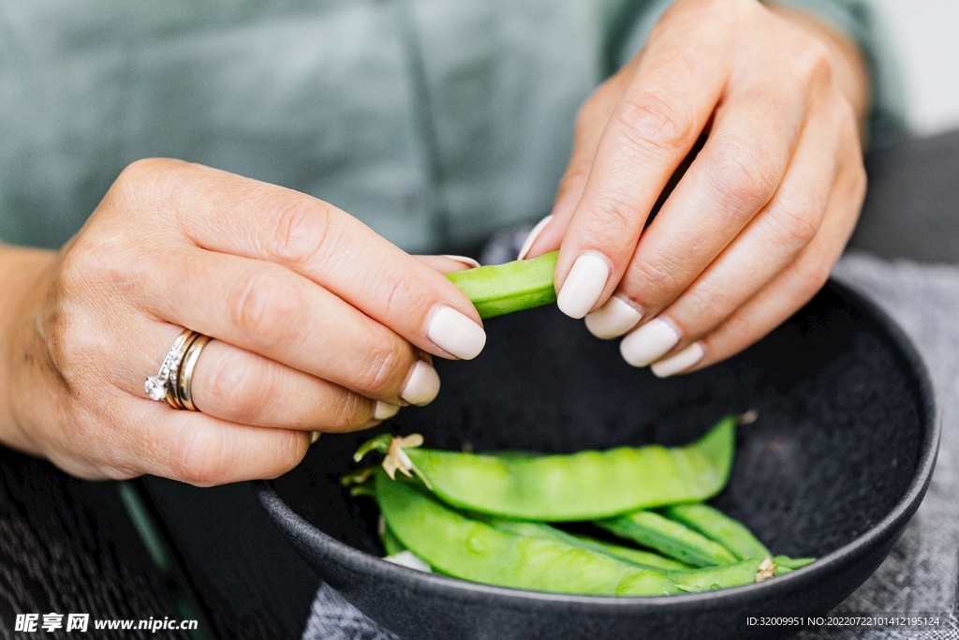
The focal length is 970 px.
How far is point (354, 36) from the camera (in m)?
0.336
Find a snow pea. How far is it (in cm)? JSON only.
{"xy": [569, 477], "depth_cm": 23.3}
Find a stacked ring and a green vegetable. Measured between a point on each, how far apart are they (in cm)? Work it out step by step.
Stacked ring: at (177, 371), depth ≈ 19.0 cm
Green vegetable: at (531, 552), depth ≈ 21.0 cm
Difference across the image ≈ 8.1 cm
Depth difference = 21.0 - 19.0 = 2.0 cm
Total distance = √(difference across the image² + depth difference²) = √(8.1² + 2.0²) = 8.3 cm
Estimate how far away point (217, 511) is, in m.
0.252
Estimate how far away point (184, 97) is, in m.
0.325
